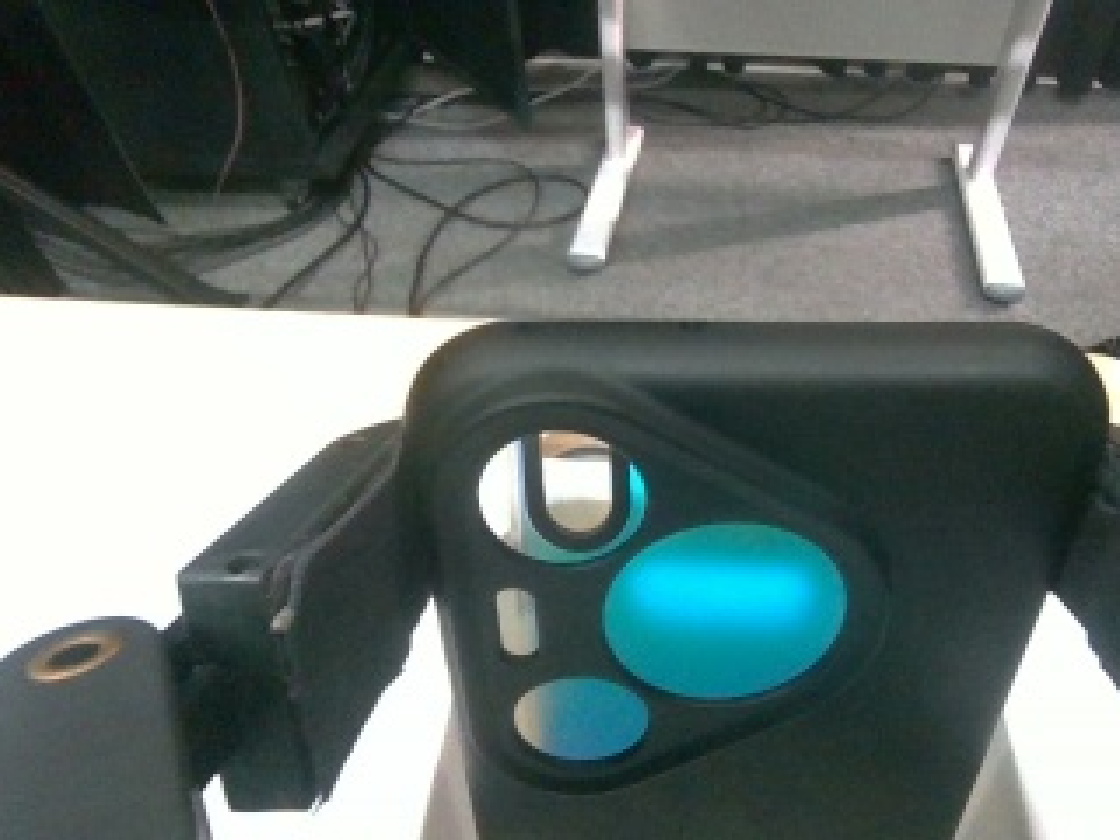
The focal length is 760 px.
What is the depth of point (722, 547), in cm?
8.6
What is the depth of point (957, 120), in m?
1.797
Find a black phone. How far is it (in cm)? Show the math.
Position in the image: (764, 579)
Edge pixels: (432, 579), (1051, 579)
Apparent size = 1051 - 432 = 619 px
Physical size ≈ 7.2 cm
Distance = focal length · physical size / apparent size = 760 · 7.2 / 619 = 8.8 cm
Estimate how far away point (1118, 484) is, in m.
0.082
